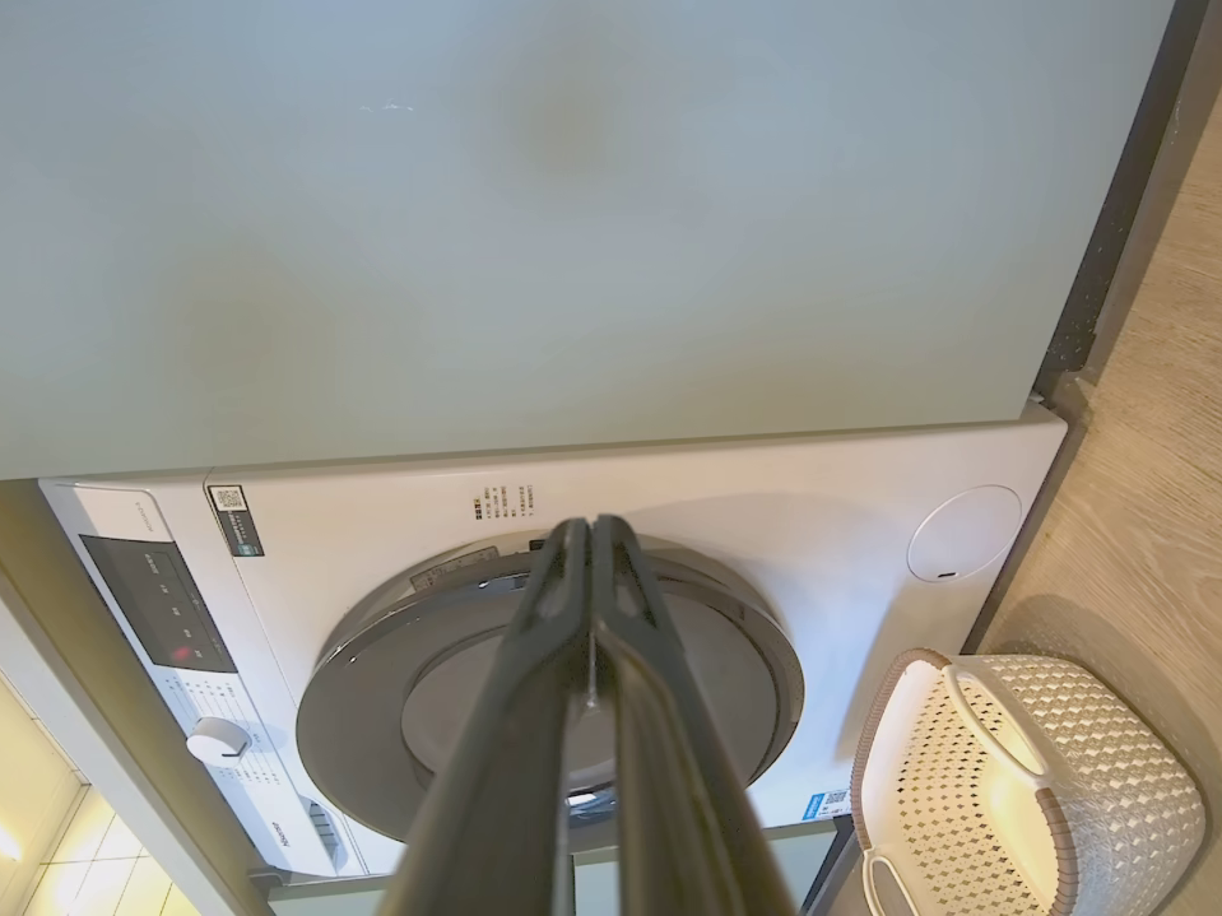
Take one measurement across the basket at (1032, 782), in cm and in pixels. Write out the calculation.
Actual size: about 30.6 cm
Endpoints: (853, 782), (1193, 782)
Size in pixels = 1193 - 853 = 340 px
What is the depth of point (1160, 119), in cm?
40.0
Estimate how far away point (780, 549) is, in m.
0.53
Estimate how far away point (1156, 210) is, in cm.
43.9
